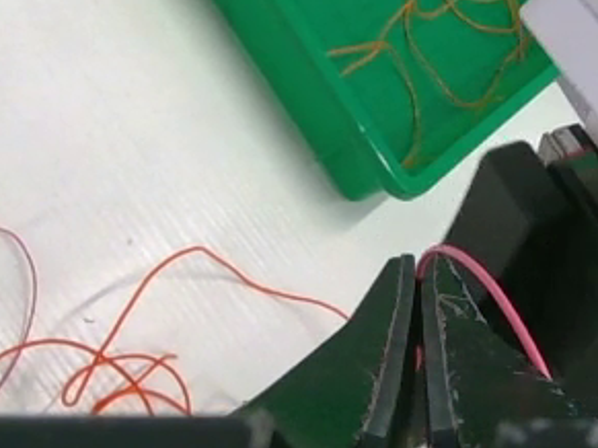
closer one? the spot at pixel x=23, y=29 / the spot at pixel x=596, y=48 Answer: spot at pixel x=596, y=48
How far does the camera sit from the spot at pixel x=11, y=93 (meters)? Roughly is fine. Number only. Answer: 0.42
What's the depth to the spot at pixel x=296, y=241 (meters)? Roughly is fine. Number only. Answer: 0.49
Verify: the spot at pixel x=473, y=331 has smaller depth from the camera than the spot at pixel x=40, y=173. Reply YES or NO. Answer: YES.
